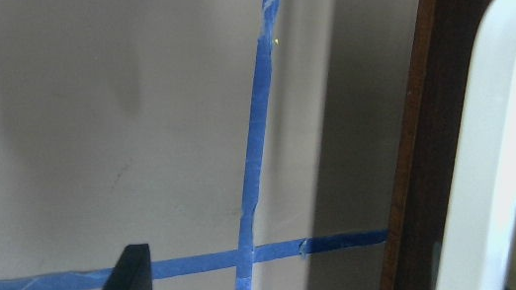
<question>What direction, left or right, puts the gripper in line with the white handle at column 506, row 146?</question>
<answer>right</answer>
